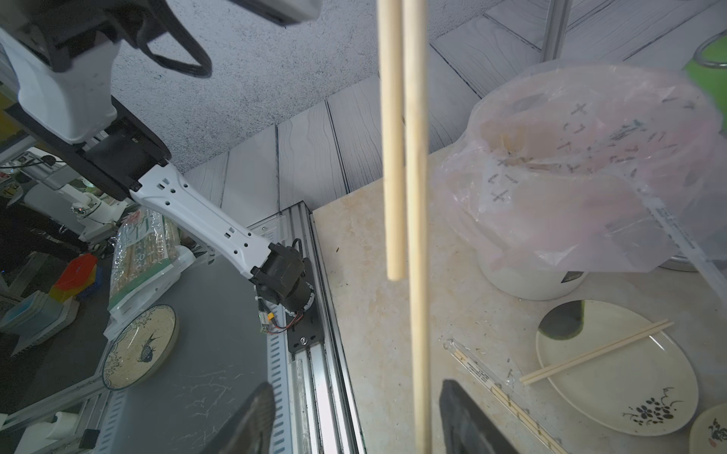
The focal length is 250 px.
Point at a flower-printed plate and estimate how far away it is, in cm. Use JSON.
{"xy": [629, 393], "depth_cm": 30.0}
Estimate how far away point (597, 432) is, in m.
0.29
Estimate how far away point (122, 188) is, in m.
0.30
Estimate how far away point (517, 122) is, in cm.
32.9
